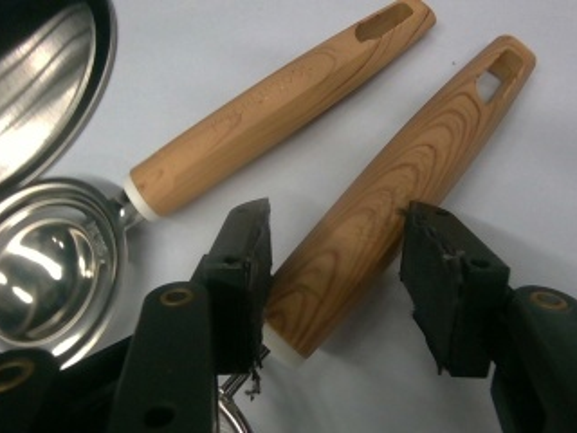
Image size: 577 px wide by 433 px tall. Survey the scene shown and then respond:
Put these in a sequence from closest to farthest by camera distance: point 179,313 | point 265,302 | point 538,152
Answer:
point 179,313, point 265,302, point 538,152

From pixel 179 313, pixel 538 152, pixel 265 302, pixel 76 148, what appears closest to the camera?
pixel 179 313

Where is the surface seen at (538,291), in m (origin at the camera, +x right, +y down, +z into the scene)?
(0.044, 0.013, 0.068)

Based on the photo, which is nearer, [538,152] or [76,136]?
[538,152]

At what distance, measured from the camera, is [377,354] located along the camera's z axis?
0.118 meters

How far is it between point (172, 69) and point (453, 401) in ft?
0.526

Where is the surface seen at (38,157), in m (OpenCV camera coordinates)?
(-0.104, -0.024, 0.164)

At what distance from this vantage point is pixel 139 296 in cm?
14.1

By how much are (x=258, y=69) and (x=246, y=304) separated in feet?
0.373

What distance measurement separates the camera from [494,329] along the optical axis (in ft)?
0.228

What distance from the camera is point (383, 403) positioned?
11.4 centimetres

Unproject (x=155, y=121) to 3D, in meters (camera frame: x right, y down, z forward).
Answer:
(-0.054, -0.039, 0.161)

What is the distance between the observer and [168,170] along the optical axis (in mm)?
130

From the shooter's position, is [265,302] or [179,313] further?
[265,302]

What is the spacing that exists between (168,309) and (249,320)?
0.015 meters

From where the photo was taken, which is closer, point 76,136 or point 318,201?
point 318,201

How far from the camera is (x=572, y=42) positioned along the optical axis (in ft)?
0.434

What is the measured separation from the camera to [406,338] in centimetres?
11.8

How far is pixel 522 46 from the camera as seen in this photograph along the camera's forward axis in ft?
0.423

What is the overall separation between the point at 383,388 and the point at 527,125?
97 mm

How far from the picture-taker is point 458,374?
74mm

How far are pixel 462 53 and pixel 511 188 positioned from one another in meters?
0.054

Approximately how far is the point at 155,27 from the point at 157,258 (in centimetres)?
10.6
